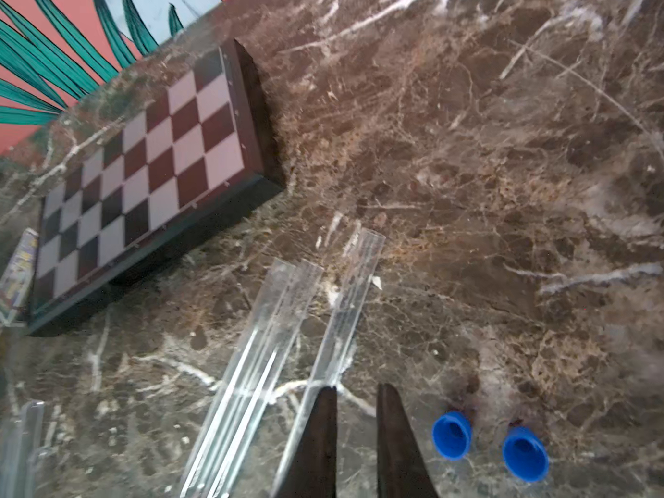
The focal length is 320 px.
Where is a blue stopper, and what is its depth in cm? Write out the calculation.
Location: (450, 429)
Endpoints: (438, 450), (468, 420)
Size in pixels = √((468 - 438)² + (450 - 420)²) = 42 px
Real size ≈ 1.8 cm
Depth = focal length · real size / size in pixels = 320 · 1.8 / 42 = 13.7 cm
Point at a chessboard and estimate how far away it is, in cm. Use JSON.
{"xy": [181, 174], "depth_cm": 25.7}
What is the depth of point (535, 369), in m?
0.15
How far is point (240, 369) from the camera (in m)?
0.22
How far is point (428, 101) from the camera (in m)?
0.21
